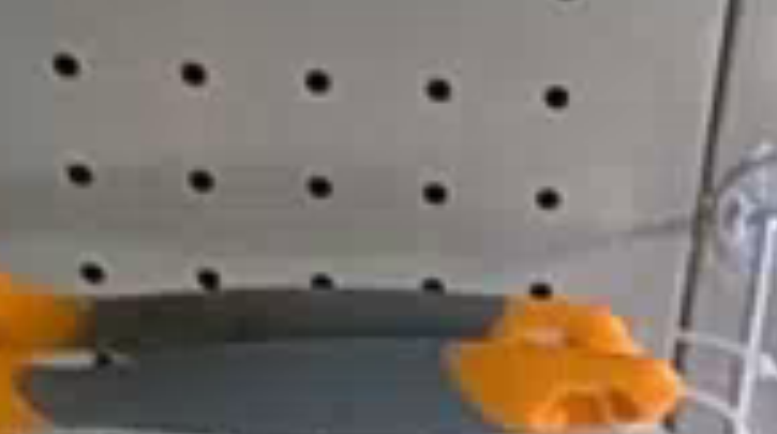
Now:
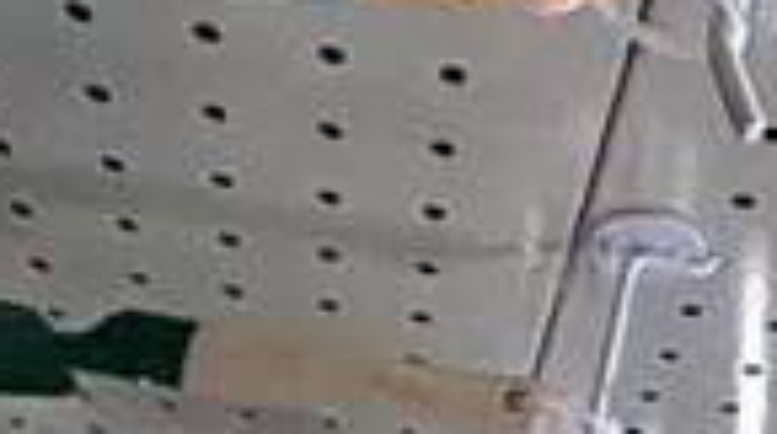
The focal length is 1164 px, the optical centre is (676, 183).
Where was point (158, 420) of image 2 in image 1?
out of view
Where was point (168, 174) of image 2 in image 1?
out of view
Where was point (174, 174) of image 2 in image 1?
out of view
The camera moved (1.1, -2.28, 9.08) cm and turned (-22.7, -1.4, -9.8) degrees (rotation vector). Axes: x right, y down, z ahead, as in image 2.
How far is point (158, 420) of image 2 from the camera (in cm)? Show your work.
Match in image 1: out of view, so can't triangulate
Estimated depth ≈ 43.0 cm
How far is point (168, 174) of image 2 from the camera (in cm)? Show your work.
Match in image 1: out of view, so can't triangulate
Estimated depth ≈ 33.1 cm
